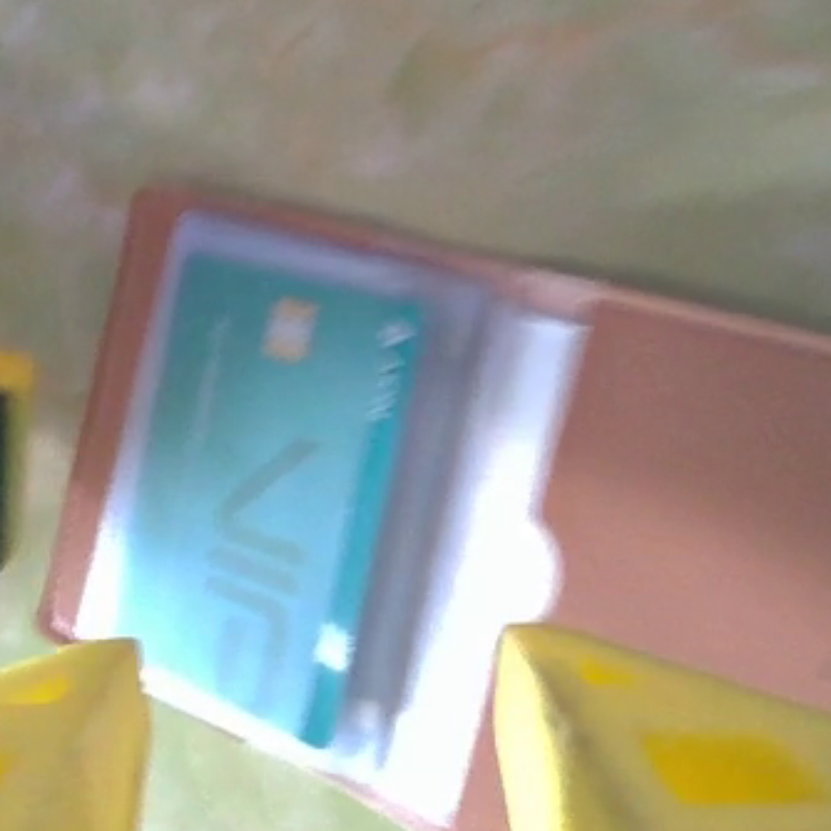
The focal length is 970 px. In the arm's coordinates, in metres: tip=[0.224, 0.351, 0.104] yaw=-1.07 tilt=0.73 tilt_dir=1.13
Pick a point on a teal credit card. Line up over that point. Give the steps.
Teal credit card: at (259, 496)
Spot straight below the gripper: (556, 559)
Gap right in the picture ≈ -0.056 m
Gap up in the picture ≈ 0.011 m
Picture right, in the arm's axes = (cos(yaw), sin(yaw)) = (cos(-1.07), sin(-1.07)) = (0.480, -0.877)
Picture up, in the arm's axes = (-sin(yaw), cos(yaw)) = (0.877, 0.480)
Move = gap right · picture right + gap up · picture up = -0.056 · (0.480, -0.877) + 0.011 · (0.877, 0.480) = (-0.017, 0.054) m
Goal = tip + move = (0.224, 0.351) + (-0.017, 0.054) = (0.207, 0.405) m
Distance to move = √((-0.017)² + 0.054²) = 0.057 m
Lined up before moving (within 0.02 m)? 0.057 ≥ 0.02, so no
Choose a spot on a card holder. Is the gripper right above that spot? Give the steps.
Card holder: at (745, 496)
Spot straight below the gripper: (556, 559)
Gap right in the picture ≈ 0.031 m
Gap up in the picture ≈ 0.010 m
Picture right, in the arm's axes = (cos(yaw), sin(yaw)) = (cos(-1.07), sin(-1.07)) = (0.480, -0.877)
Picture up, in the arm's axes = (-sin(yaw), cos(yaw)) = (0.877, 0.480)
Move = gap right · picture right + gap up · picture up = 0.031 · (0.480, -0.877) + 0.010 · (0.877, 0.480) = (0.024, -0.022) m
Goal = tip + move = (0.224, 0.351) + (0.024, -0.022) = (0.248, 0.329) m
Distance to move = √(0.024² + (-0.022)²) = 0.033 m
Lined up (within 0.02 m)? 0.033 ≥ 0.02, so no
